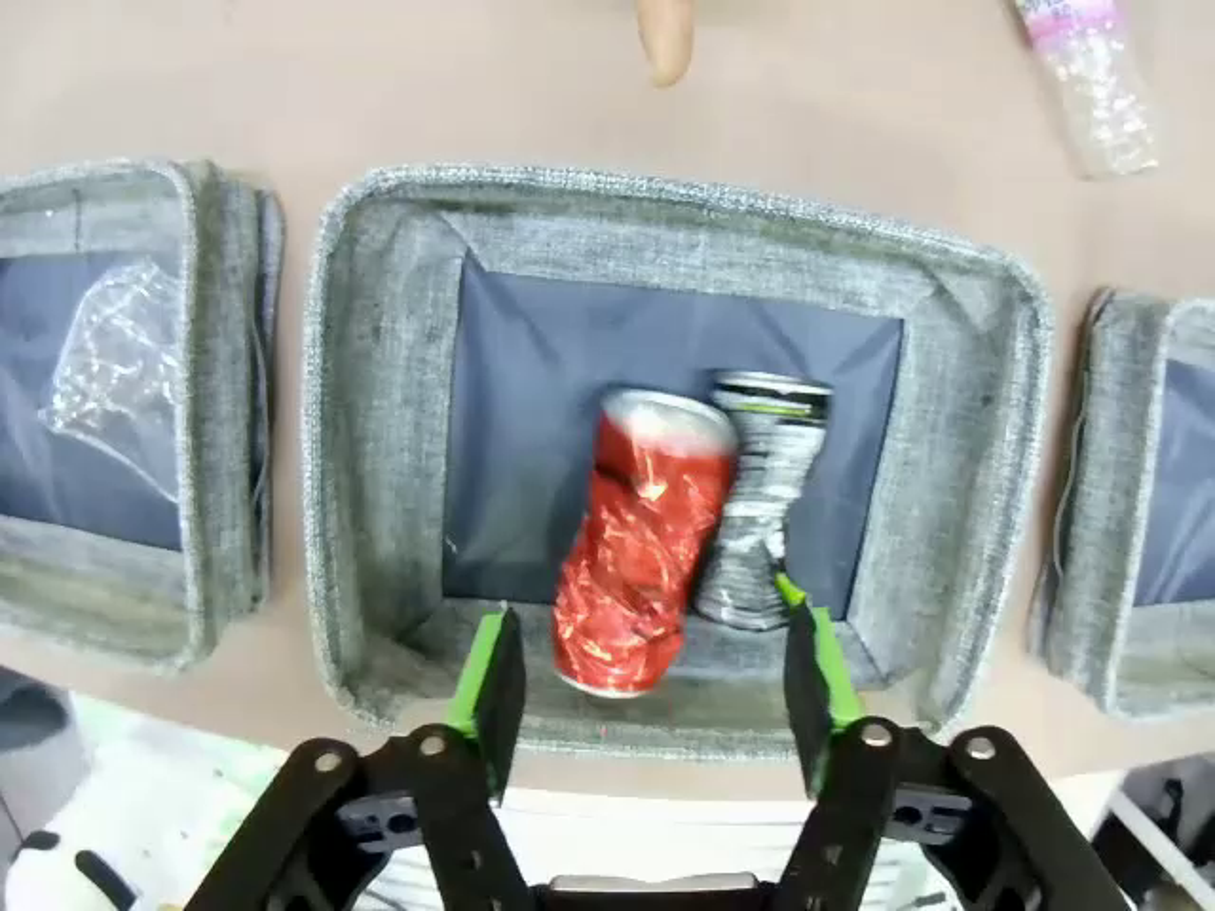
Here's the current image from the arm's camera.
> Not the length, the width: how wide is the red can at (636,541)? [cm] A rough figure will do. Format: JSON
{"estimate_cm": 5}
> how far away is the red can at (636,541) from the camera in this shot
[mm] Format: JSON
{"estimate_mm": 259}
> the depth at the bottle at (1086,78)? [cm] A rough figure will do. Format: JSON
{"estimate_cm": 25}
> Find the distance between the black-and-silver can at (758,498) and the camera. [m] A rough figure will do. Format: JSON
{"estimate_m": 0.28}
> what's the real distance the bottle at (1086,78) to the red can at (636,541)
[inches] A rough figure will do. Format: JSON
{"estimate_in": 13}
